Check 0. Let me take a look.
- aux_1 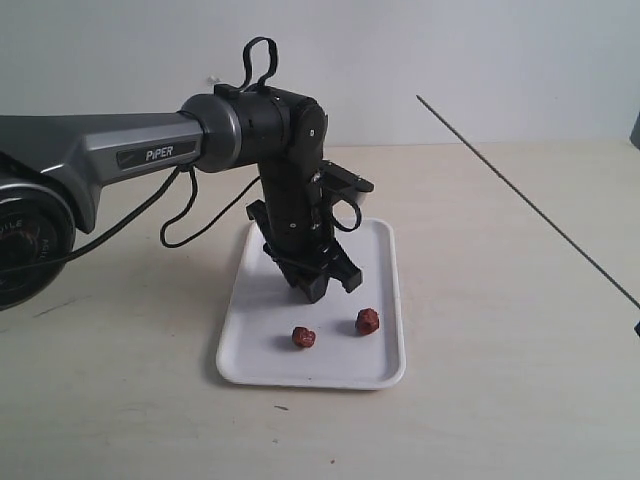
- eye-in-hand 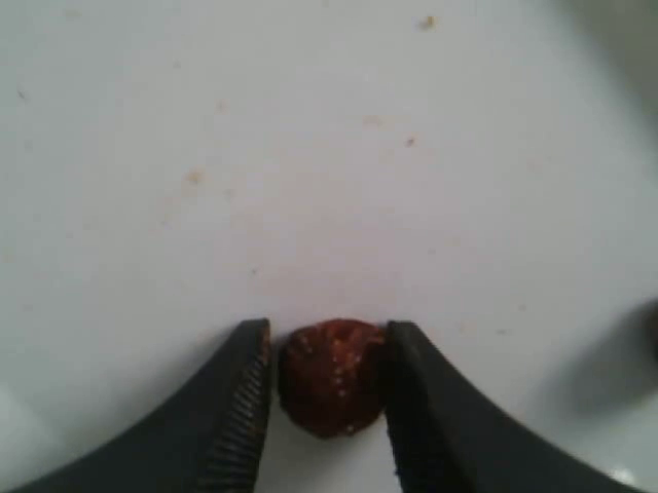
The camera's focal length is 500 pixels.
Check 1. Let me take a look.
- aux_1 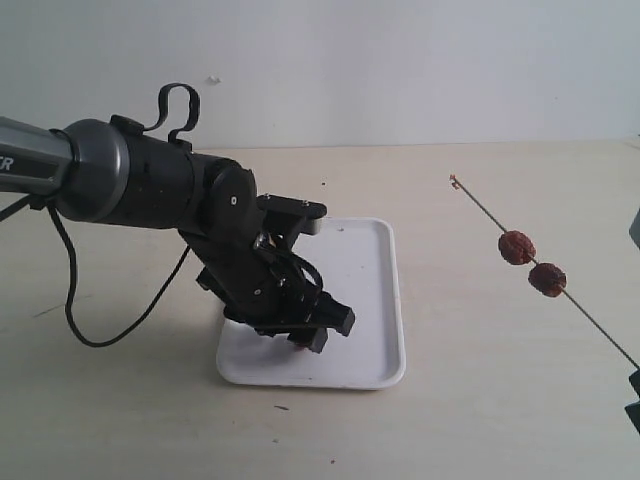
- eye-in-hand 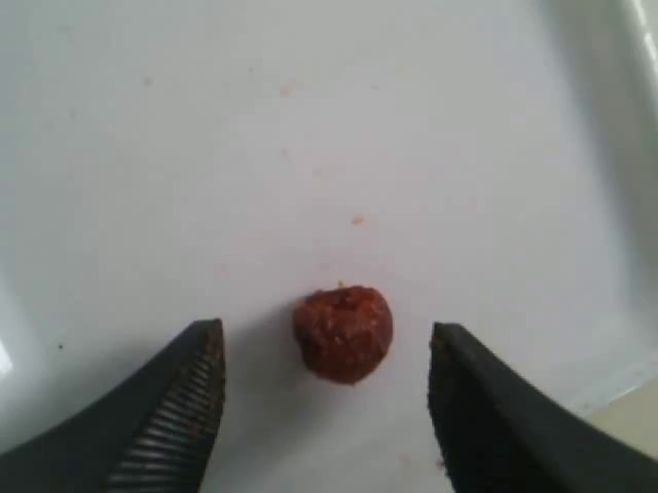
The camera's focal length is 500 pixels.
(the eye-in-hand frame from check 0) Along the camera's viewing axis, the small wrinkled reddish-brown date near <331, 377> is 105 mm out.
